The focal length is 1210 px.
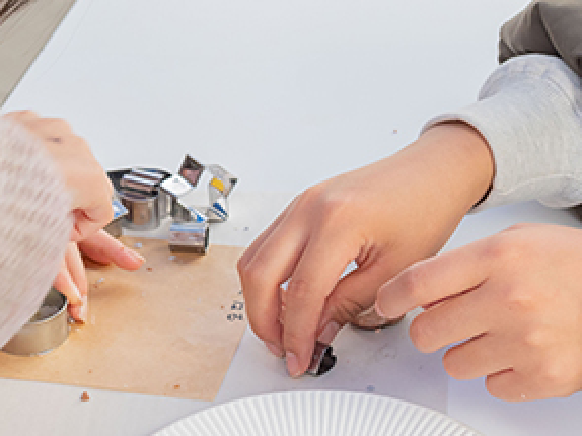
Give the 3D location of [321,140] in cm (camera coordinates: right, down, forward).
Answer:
(2, -6, 92)

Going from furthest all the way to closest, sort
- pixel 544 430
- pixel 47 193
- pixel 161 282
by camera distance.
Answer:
pixel 161 282 → pixel 544 430 → pixel 47 193

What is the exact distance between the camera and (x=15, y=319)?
555mm

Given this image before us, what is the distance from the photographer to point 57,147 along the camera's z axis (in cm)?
67

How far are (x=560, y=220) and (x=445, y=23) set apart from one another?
0.96 feet

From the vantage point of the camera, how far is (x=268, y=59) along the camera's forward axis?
1.03 meters

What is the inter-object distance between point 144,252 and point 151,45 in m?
0.31

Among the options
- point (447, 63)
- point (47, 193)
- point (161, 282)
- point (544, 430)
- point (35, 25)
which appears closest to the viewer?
point (47, 193)

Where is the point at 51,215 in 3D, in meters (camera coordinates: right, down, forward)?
(-0.11, 0.00, 0.55)

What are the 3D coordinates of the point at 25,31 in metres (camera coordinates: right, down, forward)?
(-0.56, -0.39, 2.50)

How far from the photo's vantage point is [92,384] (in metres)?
0.69

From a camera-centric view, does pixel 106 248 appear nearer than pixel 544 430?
No

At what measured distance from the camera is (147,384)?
69 centimetres

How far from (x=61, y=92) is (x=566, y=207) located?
1.36 ft

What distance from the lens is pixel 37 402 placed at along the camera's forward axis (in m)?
0.68

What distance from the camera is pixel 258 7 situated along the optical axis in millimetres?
1115

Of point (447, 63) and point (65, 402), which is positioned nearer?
point (65, 402)

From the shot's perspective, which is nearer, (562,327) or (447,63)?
(562,327)

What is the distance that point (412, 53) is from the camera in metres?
1.03

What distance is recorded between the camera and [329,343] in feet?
2.34

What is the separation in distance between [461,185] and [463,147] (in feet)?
0.10

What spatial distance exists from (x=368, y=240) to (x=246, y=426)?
0.15 m

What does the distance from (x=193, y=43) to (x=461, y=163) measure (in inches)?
13.9
